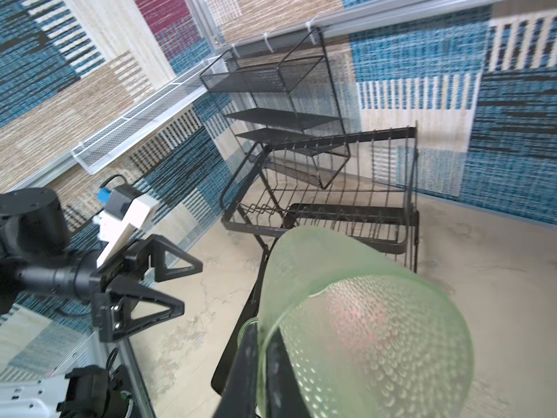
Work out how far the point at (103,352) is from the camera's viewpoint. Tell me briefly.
It's about 60.4 centimeters away.
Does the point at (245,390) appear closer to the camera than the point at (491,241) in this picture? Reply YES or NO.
YES
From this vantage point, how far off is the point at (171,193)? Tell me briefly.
Close to 75.1 centimeters.
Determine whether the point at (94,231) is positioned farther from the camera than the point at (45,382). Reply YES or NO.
YES
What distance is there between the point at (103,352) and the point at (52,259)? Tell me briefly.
Best guess: 50.6 centimeters.
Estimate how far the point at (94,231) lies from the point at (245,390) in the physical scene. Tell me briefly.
~75.3 centimeters
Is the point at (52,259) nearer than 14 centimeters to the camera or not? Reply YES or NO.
NO
